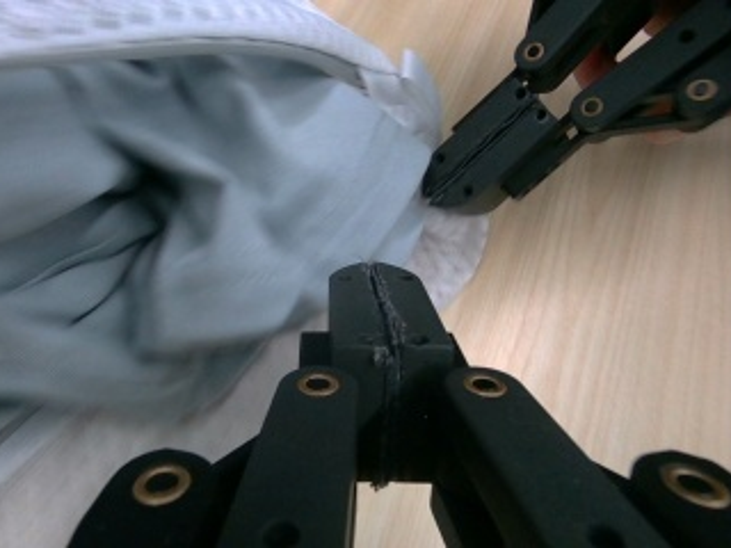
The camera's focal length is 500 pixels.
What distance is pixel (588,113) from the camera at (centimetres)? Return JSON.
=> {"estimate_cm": 13.3}
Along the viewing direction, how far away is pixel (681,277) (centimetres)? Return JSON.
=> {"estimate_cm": 20.3}
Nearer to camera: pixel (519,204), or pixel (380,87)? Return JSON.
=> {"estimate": "pixel (380,87)"}
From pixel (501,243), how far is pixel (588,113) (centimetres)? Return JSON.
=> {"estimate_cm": 6.6}
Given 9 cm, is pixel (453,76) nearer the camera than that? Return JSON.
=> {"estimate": false}
